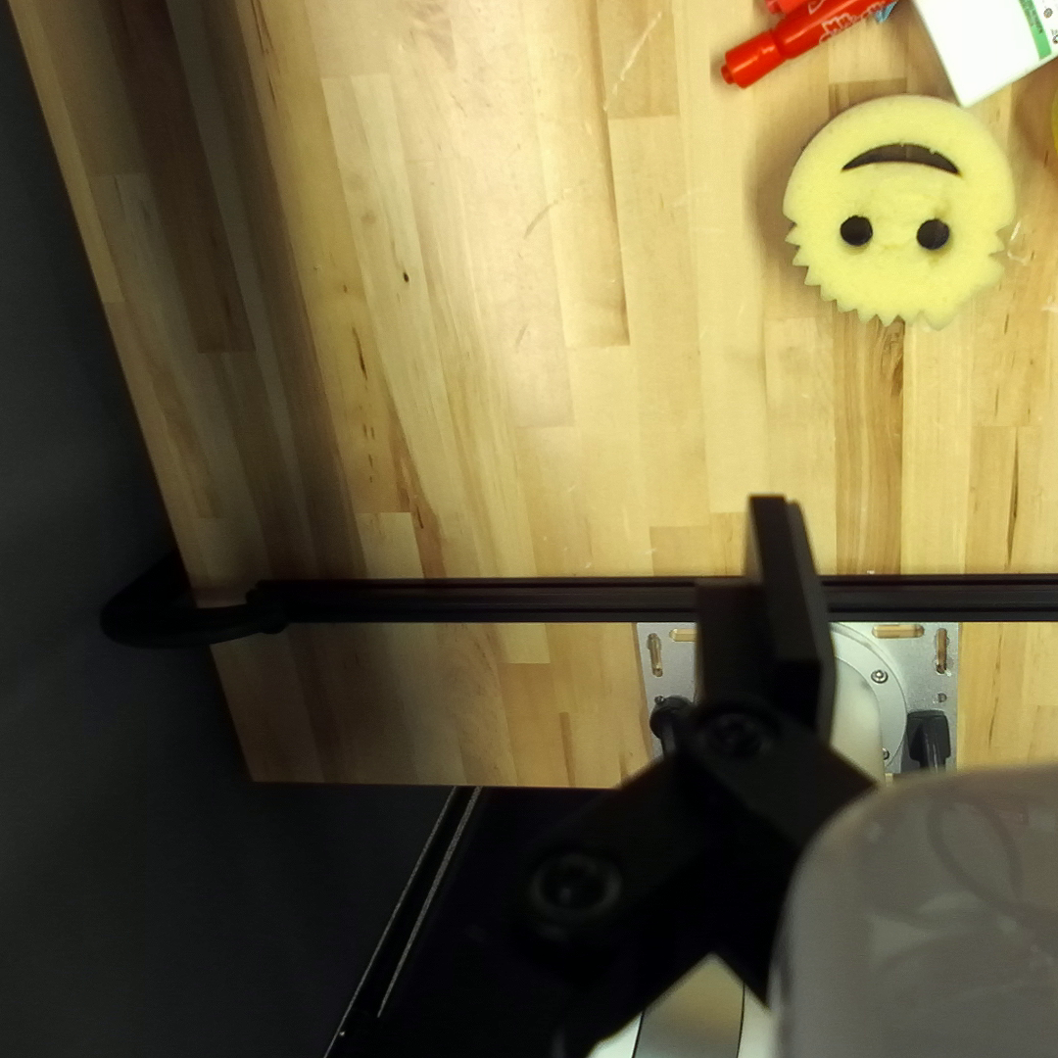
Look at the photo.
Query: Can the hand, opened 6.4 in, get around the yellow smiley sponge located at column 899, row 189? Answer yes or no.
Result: Yes.
